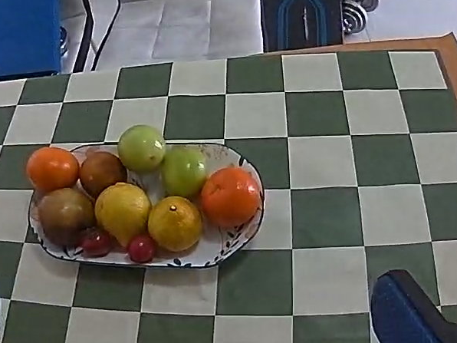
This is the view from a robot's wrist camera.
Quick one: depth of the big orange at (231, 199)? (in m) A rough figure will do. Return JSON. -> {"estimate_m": 0.47}
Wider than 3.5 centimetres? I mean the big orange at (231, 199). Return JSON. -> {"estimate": true}
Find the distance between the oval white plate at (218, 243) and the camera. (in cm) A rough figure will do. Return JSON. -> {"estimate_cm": 49}
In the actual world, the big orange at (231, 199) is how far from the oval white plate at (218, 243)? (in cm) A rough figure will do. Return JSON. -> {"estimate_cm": 6}
